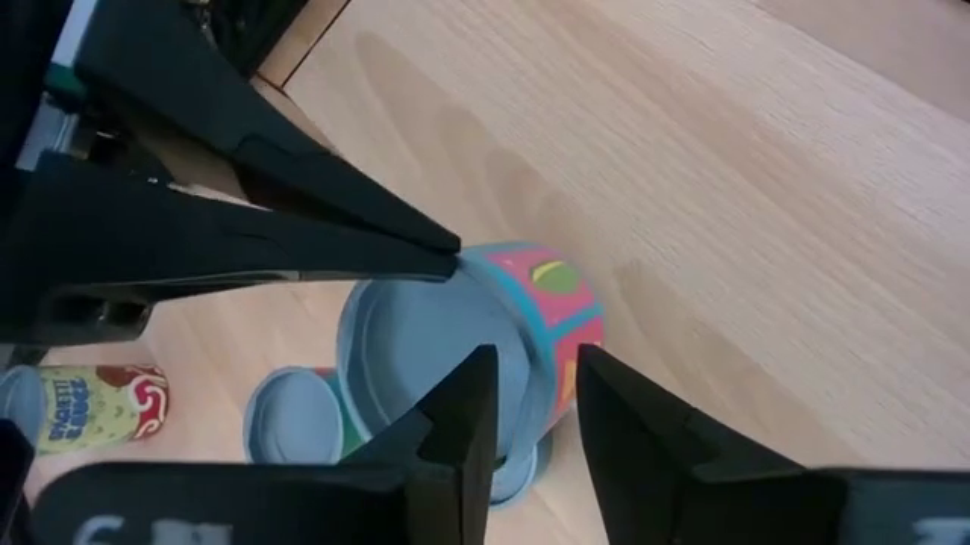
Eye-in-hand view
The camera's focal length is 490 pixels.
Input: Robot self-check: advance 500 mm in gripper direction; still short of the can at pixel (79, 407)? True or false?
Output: false
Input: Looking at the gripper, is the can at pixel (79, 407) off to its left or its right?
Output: left
